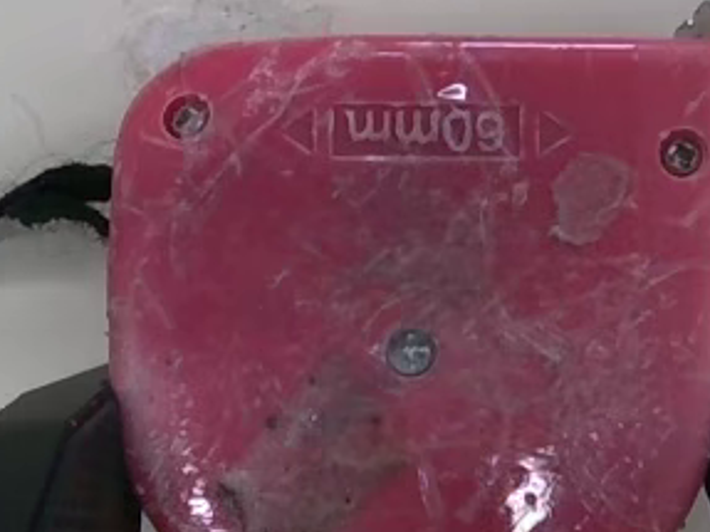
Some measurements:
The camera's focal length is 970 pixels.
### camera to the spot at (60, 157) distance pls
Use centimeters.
10.3

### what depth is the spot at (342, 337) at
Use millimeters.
86

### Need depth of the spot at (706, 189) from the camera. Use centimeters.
8.8

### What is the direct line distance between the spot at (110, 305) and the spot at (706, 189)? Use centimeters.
5.5

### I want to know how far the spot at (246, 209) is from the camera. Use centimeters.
8.7

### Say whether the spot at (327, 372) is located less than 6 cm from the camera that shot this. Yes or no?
No

